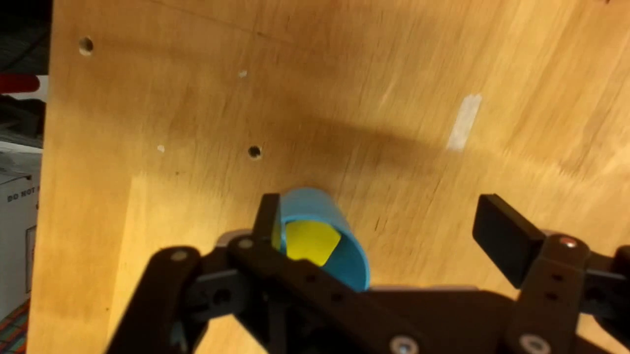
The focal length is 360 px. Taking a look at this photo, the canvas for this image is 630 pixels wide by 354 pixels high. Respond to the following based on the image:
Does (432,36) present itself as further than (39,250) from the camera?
No

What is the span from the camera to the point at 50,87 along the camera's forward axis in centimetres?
25.4

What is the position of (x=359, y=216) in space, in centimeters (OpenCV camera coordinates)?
(3.3, 3.0, 28.3)

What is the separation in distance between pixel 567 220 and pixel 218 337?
0.304m

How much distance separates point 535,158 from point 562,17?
0.097 metres

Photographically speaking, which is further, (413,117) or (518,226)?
(413,117)

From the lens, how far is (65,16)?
9.47 inches

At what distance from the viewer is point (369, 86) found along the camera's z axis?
0.254 m

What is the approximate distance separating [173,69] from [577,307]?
0.834ft

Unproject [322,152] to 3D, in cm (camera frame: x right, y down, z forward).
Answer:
(0.4, -1.9, 26.8)

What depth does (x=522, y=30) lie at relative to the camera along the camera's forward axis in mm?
244

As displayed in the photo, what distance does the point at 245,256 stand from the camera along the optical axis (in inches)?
4.21

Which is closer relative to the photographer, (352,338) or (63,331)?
(352,338)

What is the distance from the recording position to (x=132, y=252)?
292 millimetres

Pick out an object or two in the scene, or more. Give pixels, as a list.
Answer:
- yellow block (311, 241)

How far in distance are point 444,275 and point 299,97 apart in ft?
0.611

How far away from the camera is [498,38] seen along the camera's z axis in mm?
246

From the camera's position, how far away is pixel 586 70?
0.252 metres
